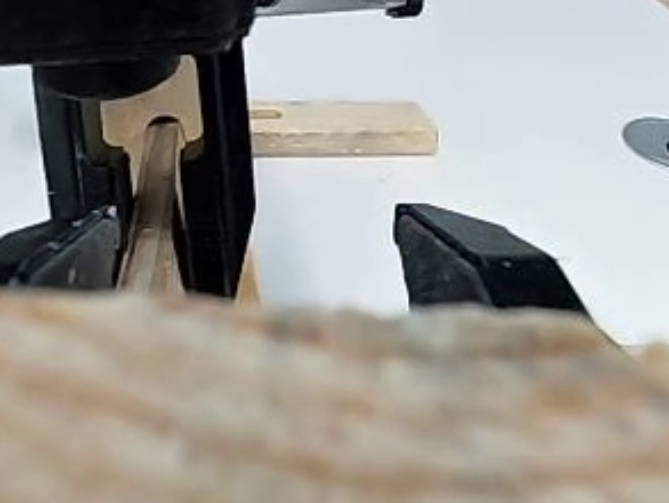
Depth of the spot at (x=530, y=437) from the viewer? Depth: 6.1 cm.
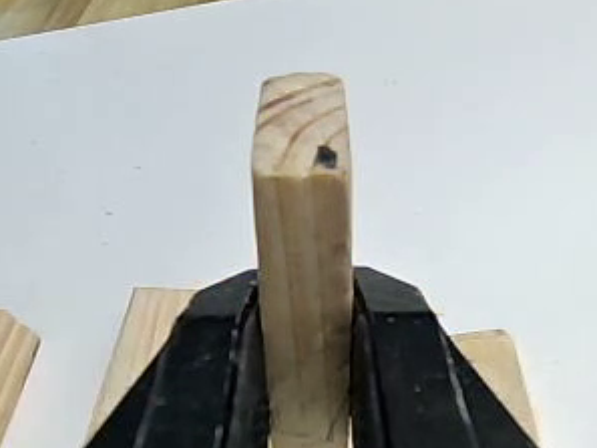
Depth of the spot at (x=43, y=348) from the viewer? Depth: 26.7 cm.
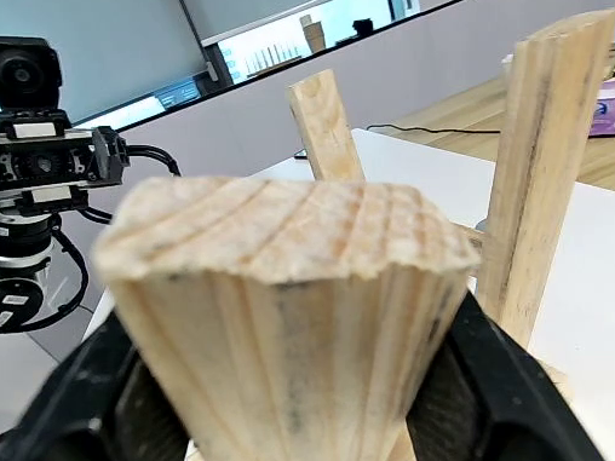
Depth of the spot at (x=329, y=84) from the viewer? Depth: 16.8 cm.
